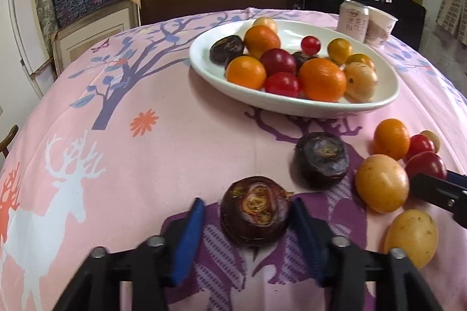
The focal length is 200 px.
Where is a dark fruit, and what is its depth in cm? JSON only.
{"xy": [254, 204], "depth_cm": 10.7}
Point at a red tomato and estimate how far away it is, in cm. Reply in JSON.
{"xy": [282, 84], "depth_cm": 15.9}
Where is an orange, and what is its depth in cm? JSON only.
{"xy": [322, 79], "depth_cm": 15.2}
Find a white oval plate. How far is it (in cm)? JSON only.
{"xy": [291, 32], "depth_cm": 29.2}
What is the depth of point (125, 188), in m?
0.13
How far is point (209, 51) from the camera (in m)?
0.22
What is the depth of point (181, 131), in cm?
16.9
